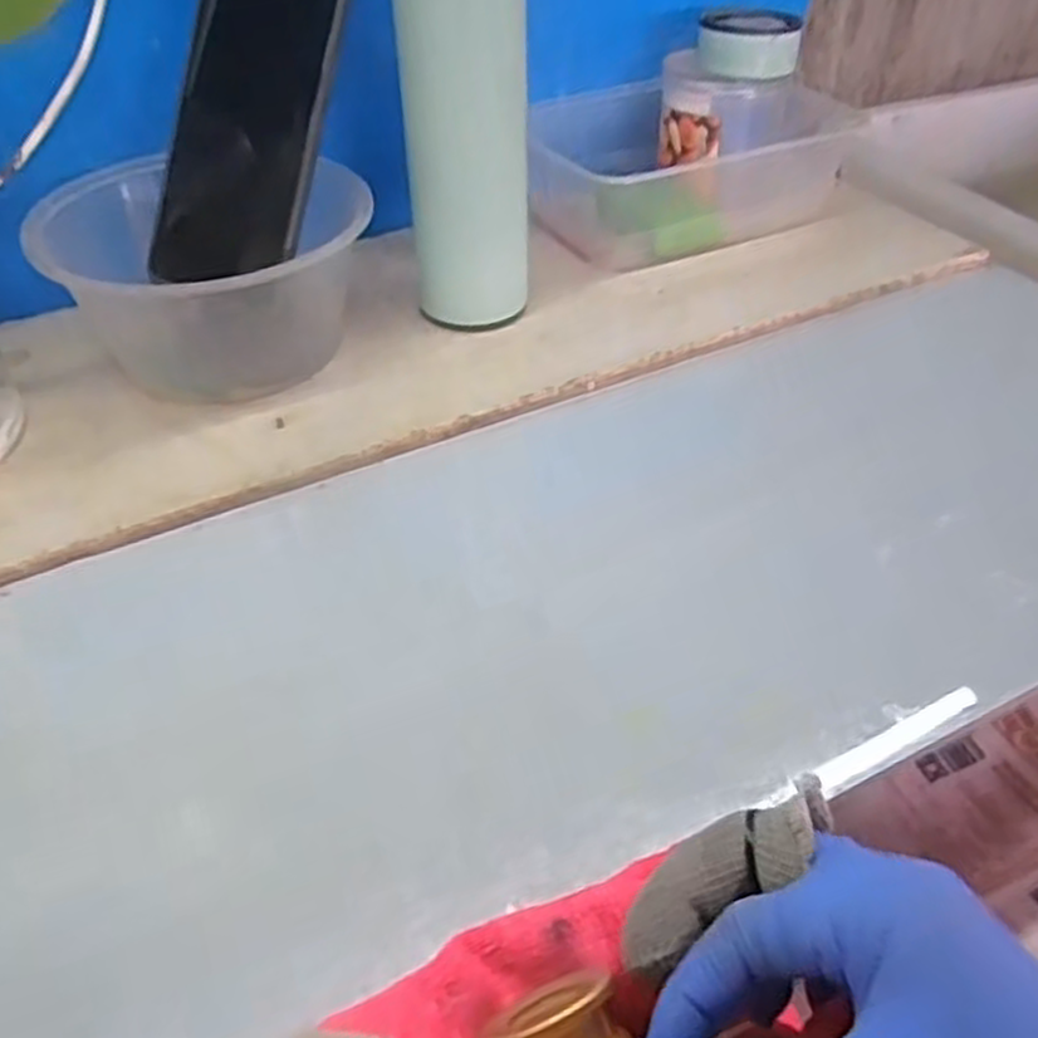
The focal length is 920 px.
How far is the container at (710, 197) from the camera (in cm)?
62.0
